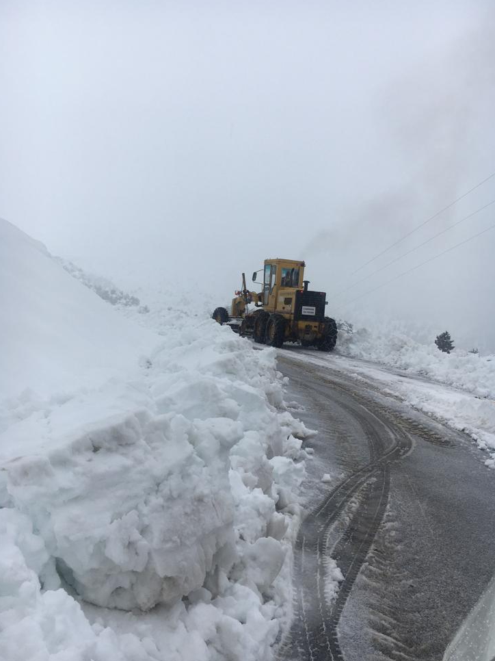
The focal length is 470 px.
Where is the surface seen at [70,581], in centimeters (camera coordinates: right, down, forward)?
(-79, 113, 211)

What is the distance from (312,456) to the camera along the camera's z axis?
5.56 meters

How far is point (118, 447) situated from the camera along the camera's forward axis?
7.95 ft

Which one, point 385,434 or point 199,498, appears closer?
point 199,498

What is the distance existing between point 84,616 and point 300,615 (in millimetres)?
1417

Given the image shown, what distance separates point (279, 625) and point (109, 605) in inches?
40.7

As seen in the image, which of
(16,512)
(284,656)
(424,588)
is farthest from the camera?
(424,588)

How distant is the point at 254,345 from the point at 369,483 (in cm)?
1165

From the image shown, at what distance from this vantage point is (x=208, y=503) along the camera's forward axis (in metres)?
2.50

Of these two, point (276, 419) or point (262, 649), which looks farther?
point (276, 419)

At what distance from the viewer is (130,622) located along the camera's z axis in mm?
2089

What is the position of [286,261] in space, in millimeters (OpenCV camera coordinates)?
(1506, -2625, 18124)

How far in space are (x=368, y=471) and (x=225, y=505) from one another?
3.08 meters

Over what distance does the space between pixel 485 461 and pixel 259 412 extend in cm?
318

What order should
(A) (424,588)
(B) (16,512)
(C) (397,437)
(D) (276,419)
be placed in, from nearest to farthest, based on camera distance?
(B) (16,512)
(A) (424,588)
(D) (276,419)
(C) (397,437)

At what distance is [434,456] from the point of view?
6.02 meters

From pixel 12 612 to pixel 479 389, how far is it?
1178 cm

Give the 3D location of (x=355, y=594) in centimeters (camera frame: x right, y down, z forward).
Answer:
(69, 168, 299)

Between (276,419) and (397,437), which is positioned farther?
(397,437)

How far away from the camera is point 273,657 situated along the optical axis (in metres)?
2.41

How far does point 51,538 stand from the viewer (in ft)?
6.76

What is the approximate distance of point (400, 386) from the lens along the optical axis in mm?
10840

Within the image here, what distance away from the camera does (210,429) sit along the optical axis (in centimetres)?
289
